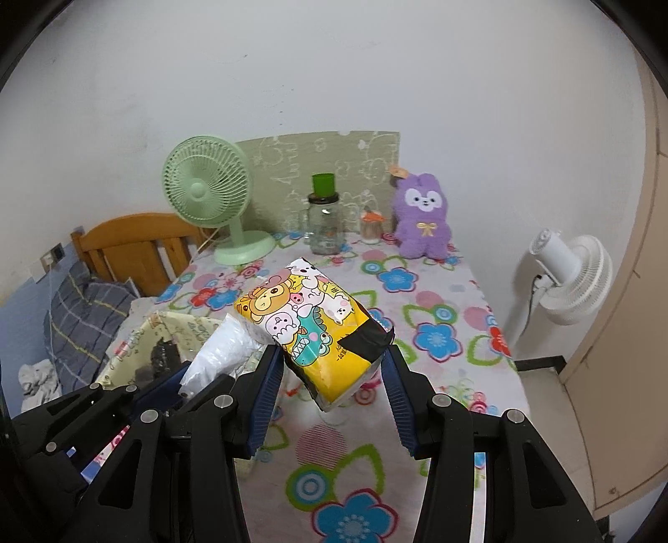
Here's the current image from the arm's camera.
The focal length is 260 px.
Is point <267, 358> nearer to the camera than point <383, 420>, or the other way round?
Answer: Point <267, 358>
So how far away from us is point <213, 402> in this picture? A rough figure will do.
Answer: 0.08m
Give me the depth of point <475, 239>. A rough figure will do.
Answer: 0.68m
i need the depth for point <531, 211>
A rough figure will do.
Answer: 0.59m
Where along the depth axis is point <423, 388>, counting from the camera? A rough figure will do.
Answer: 0.08m
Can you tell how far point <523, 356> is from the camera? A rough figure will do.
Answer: 0.98m
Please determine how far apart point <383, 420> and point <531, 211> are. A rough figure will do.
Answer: 0.75m
